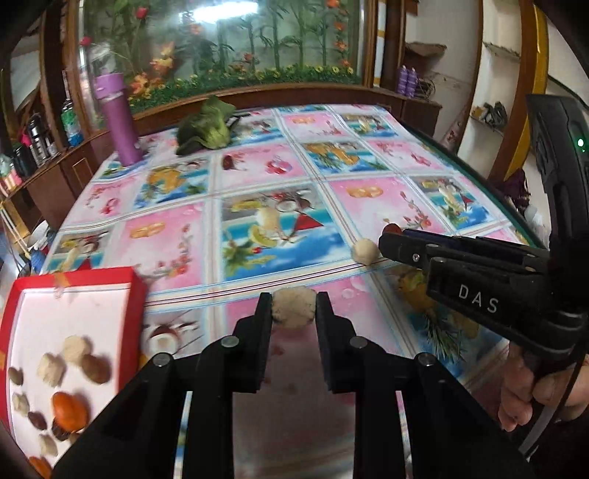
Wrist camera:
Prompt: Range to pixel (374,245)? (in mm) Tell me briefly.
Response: 207 millimetres, roughly.

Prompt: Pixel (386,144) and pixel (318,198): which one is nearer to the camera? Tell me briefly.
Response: Closer: pixel (318,198)

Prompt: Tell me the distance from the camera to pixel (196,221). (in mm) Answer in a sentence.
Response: Pixel (196,221) sits about 250 millimetres away.

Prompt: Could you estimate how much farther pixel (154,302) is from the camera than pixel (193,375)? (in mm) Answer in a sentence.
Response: My estimate is 111 millimetres.

